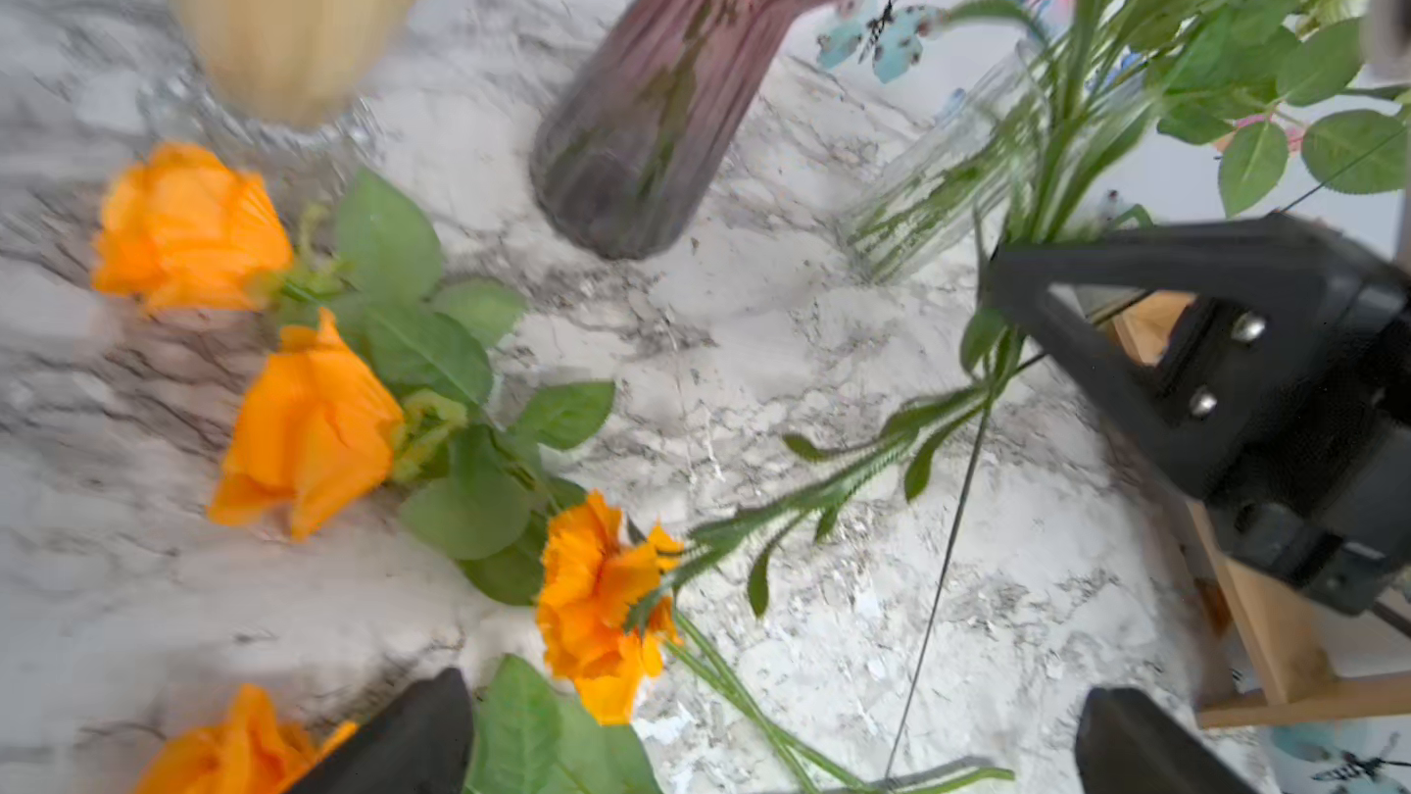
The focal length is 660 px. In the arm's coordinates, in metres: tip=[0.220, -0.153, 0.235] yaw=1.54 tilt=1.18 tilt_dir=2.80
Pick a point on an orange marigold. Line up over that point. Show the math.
Orange marigold: at (602, 577)
Going straight down, the gripper lands at: (407, 786)
Offset right in the image ≈ 0.018 m
Offset up in the image ≈ 0.048 m
Image right, in the arm's axes = (cos(yaw), sin(yaw)) = (cos(1.54), sin(1.54)) = (0.031, 1.000)
Image up, in the arm's axes = (-sin(yaw), cos(yaw)) = (-1.000, 0.031)
Move = offset right · image right + offset up · image up = 0.018 · (0.031, 1.000) + 0.048 · (-1.000, 0.031) = (-0.047, 0.019) m
Target = tip + move = (0.220, -0.153) + (-0.047, 0.019) = (0.173, -0.134) m
Distance to move = √((-0.047)² + 0.019²) = 0.051 m
Lined up before the move (within 0.02 m)? 0.051 ≥ 0.02, so no
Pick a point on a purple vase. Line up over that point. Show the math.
Purple vase: at (635, 136)
Going straight down, the gripper lands at: (407, 786)
Offset right in the image ≈ 0.014 m
Offset up in the image ≈ 0.263 m
Image right, in the arm's axes = (cos(yaw), sin(yaw)) = (cos(1.54), sin(1.54)) = (0.031, 1.000)
Image up, in the arm's axes = (-sin(yaw), cos(yaw)) = (-1.000, 0.031)
Move = offset right · image right + offset up · image up = 0.014 · (0.031, 1.000) + 0.263 · (-1.000, 0.031) = (-0.263, 0.022) m
Target = tip + move = (0.220, -0.153) + (-0.263, 0.022) = (-0.043, -0.131) m
Distance to move = √((-0.263)² + 0.022²) = 0.264 m
Lined up before the move (within 0.02 m)? 0.264 ≥ 0.02, so no
